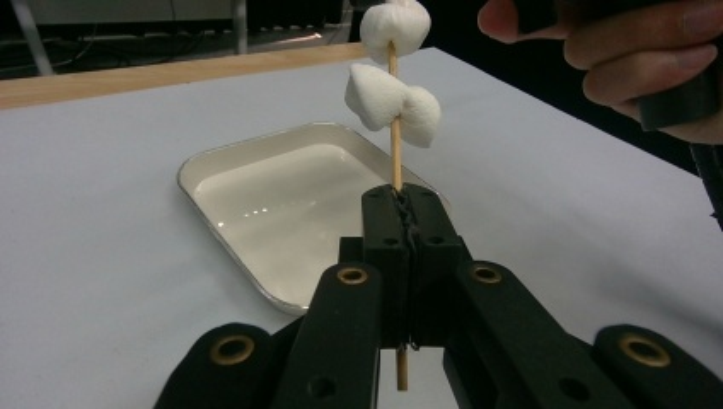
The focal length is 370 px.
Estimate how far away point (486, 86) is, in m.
0.513
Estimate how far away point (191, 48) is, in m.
1.848
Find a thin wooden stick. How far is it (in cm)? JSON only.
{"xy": [389, 46], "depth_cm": 16.6}
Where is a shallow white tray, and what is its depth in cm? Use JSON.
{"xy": [275, 186], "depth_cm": 27.4}
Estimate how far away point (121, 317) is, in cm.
18.3
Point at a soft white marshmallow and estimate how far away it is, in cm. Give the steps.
Location: (381, 97)
Edge pixels: (384, 127), (400, 81)
Span in pixels = sqrt((400 - 384)**2 + (127 - 81)**2) = 49 px
Physical span ~ 1.8 cm
Depth = focal length * physical span / span in pixels = 370 * 1.8 / 49 = 13.6 cm
